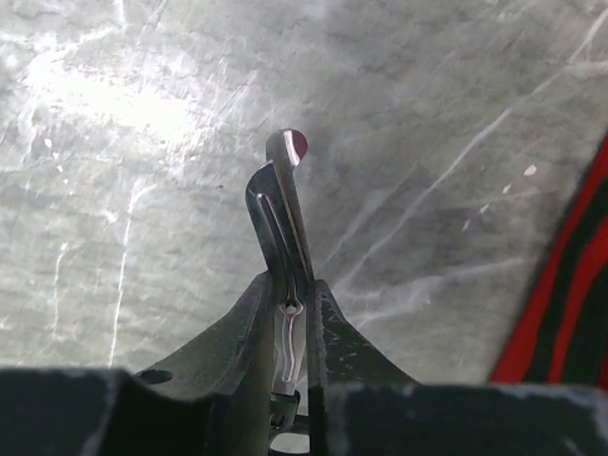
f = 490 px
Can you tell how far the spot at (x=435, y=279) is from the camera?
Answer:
roughly 19.1 centimeters
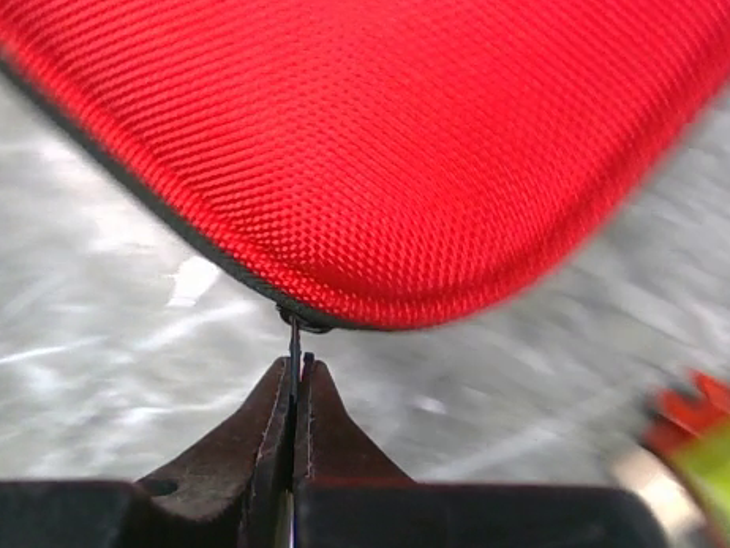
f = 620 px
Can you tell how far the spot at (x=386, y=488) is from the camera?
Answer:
roughly 3.3 centimeters
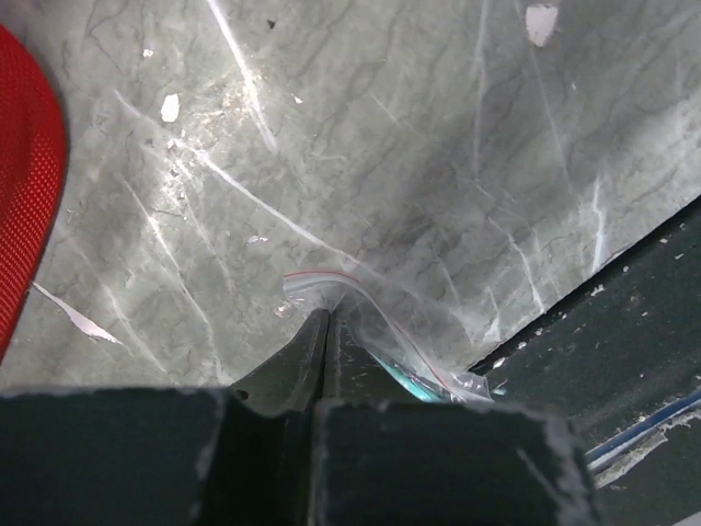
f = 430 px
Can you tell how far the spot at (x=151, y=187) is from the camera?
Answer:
roughly 13.6 centimeters
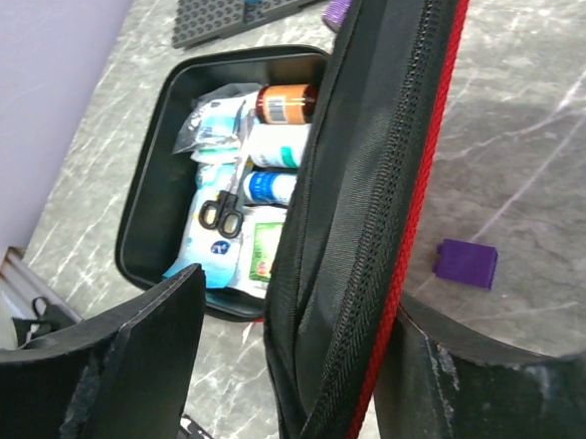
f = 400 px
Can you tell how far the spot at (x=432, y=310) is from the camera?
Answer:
roughly 9.6 centimeters
